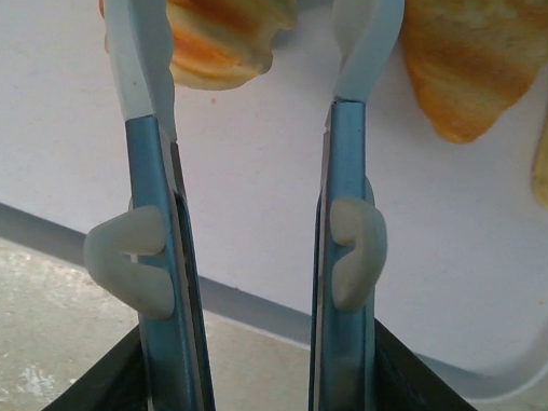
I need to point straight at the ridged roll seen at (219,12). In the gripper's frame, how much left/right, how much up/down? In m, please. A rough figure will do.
It's 0.01 metres to the left and 0.06 metres up in the gripper's frame.

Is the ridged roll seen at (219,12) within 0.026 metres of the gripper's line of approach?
no

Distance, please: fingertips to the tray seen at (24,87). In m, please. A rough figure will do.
The gap is 0.14 metres.

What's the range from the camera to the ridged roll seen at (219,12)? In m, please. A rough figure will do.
The depth is 0.13 metres.

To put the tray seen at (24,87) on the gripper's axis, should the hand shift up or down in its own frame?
For pointing at the tray seen at (24,87), the required vertical shift in the gripper frame is up.

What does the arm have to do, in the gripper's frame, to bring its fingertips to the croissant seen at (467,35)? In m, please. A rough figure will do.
In the end effector's own frame, reaching the croissant seen at (467,35) takes a move of 0.07 metres to the right, 0.05 metres up and 0.08 metres forward.

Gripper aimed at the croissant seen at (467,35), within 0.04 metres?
no

